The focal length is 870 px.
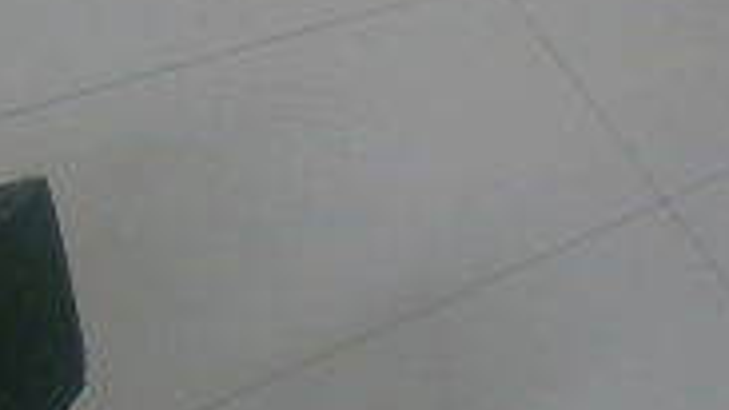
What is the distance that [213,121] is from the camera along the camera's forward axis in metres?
0.237

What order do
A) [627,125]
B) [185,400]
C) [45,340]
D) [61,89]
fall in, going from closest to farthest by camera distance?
[45,340], [185,400], [61,89], [627,125]

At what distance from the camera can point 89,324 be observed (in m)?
0.202

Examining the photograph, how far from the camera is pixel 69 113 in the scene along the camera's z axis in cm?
23.2

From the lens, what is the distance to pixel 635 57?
0.273m

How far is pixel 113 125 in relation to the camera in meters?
0.232

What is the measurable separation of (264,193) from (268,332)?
0.129 ft

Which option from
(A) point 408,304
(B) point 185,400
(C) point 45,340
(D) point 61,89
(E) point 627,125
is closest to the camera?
(C) point 45,340

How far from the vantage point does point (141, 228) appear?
21.7 centimetres

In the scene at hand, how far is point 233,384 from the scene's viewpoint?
0.650 feet

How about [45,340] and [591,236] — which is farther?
[591,236]

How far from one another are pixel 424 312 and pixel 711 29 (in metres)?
0.150

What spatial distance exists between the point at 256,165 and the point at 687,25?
0.153 m

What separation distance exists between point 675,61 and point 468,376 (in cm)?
13.3

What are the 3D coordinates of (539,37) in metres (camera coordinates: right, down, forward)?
(0.055, -0.052, 0.271)

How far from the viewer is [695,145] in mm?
257

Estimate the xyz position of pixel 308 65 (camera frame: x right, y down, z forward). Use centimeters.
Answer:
(-1.5, -3.9, 25.2)

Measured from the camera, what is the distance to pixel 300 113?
0.796 ft

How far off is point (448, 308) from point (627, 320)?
4.8cm

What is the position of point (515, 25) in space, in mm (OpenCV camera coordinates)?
(48, -55, 273)

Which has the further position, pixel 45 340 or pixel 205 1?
pixel 205 1

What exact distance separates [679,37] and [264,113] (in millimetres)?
139
